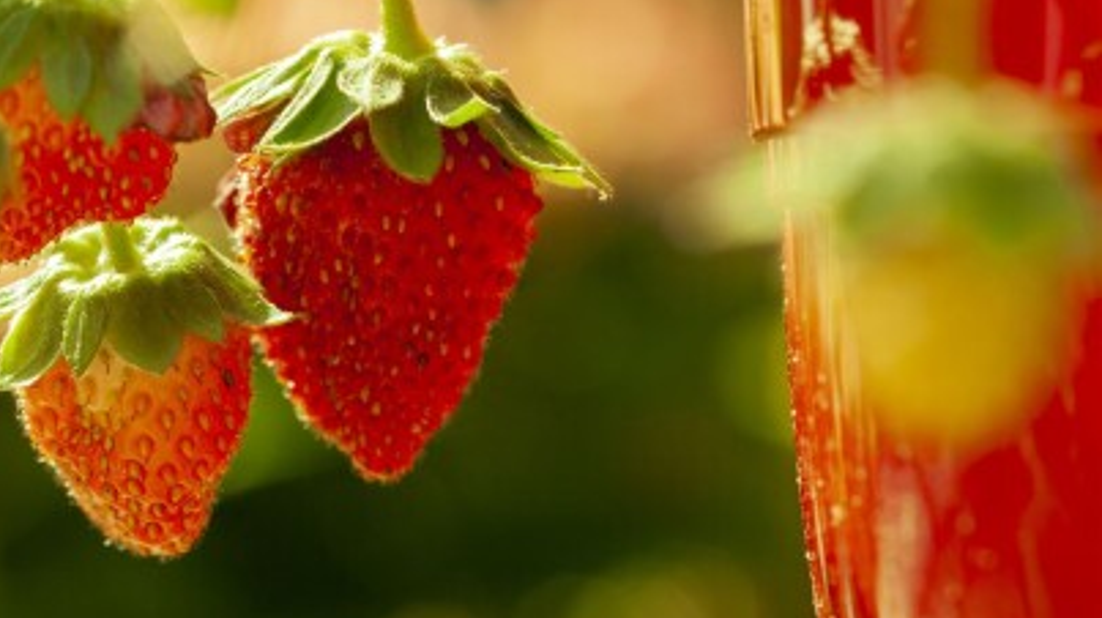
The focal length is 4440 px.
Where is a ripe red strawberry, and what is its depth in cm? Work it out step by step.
Position in the image: (384, 233)
Edges: (378, 479), (384, 53)
Span in pixels = sqrt((384 - 378)**2 + (479 - 53)**2) = 426 px
Actual span ~ 3.2 cm
Depth = focal length * actual span / span in pixels = 4440 * 3.2 / 426 = 33.4 cm
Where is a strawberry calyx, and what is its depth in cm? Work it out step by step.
Position in the image: (395, 108)
Edges: (228, 83), (605, 179)
Span in pixels = sqrt((605 - 228)**2 + (179 - 83)**2) = 389 px
Actual span ~ 2.9 cm
Depth = focal length * actual span / span in pixels = 4440 * 2.9 / 389 = 33.1 cm
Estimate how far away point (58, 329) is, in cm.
33.9
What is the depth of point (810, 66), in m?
0.304
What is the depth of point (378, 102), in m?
0.329
